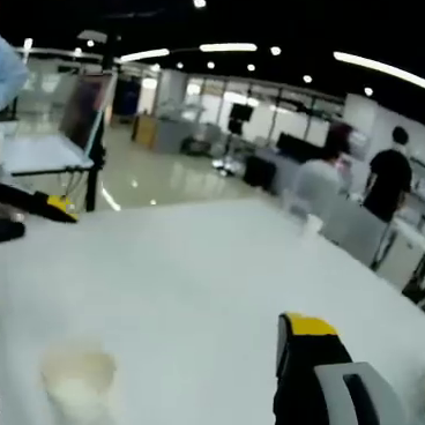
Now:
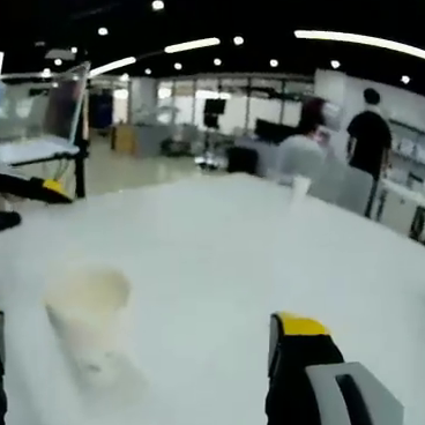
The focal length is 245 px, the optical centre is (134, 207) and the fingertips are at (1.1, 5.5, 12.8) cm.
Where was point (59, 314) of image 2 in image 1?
[50, 391]
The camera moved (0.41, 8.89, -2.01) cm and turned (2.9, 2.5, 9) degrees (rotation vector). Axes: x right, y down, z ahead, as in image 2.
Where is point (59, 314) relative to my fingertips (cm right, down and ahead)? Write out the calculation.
In image 1: (50, 391)
Lens distortion: too large to triangulate
Depth ≈ 16.3 cm
Right of the camera ≈ -5.5 cm
Down from the camera ≈ 8.0 cm
Offset = (right, down, depth) - fingertips = (-5.5, 8.0, 16.3) - (1.1, 5.5, 12.8) = (-6.6, 2.5, 3.5) cm
Would closing now pinch that exact spot? no
